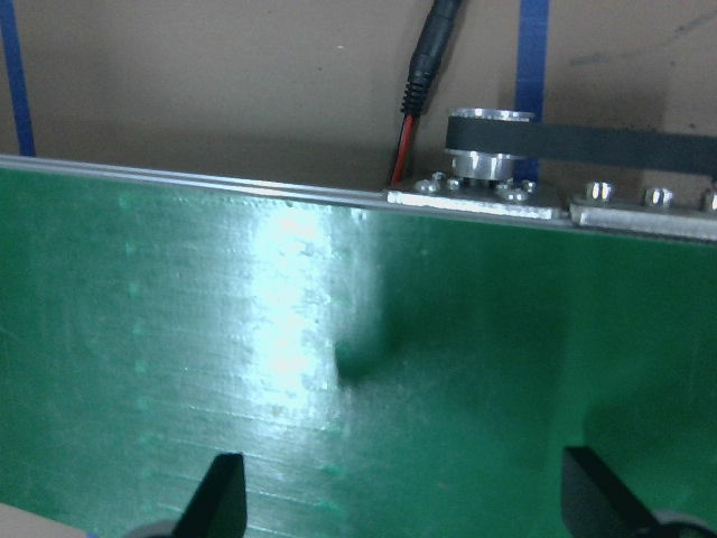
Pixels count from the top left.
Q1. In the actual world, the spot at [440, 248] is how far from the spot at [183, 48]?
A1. 16 centimeters

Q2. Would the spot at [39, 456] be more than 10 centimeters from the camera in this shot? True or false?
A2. true

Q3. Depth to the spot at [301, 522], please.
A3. 18 centimeters

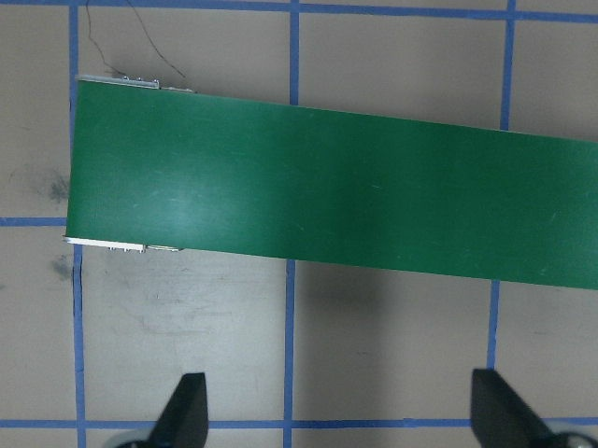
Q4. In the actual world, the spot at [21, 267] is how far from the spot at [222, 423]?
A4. 29 centimeters

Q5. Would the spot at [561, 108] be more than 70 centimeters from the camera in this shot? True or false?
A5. false

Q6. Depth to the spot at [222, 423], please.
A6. 51 centimeters

